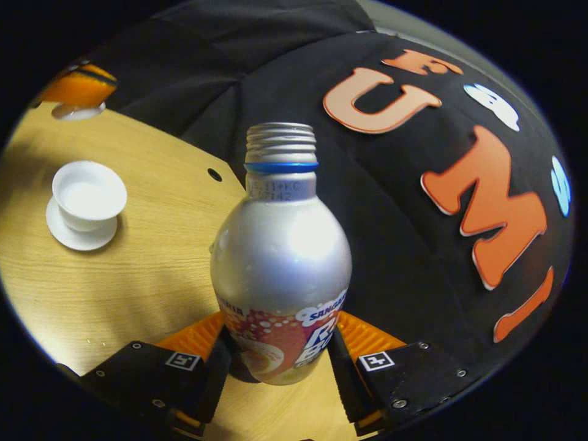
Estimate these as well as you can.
Question: in the picture how much farther away the spot at pixel (399,245) is than the spot at pixel (368,343)
Answer: ~284 millimeters

Question: what is distance of the spot at pixel (265,342) to the camera
Answer: ~79 millimeters

Question: How far is the spot at pixel (388,327) from me, looking through this camera?
Answer: ~368 millimeters

Question: Please tell me the depth of the spot at pixel (301,185) as seen from the camera.
Answer: ~78 millimeters

Question: From where this photo was taken, how far away is the spot at pixel (247,123)?
Answer: ~537 millimeters

Question: How far does the camera sit from the spot at pixel (217,113)?
Answer: ~518 millimeters

